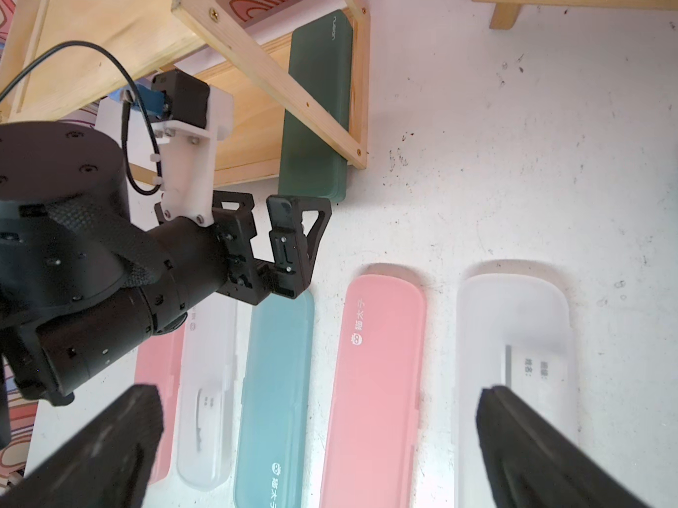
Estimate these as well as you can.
Input: Given the gripper's current pointing direction, how far ahead of the fingertips is the pink pencil case @ (374, 409)?
(1) 0.123 meters
(2) 0.058 meters
Output: (1) 0.123 meters
Input: distance gripper fingertips→the dark green case @ (322, 42)?
(1) 0.506 meters
(2) 0.352 meters
(3) 0.245 meters
(4) 0.726 meters
Output: (2) 0.352 meters
Input: side-to-side offset of the pink pencil case @ (374, 409) from fingertips
(1) right 0.042 meters
(2) left 0.042 meters
Output: (1) right 0.042 meters
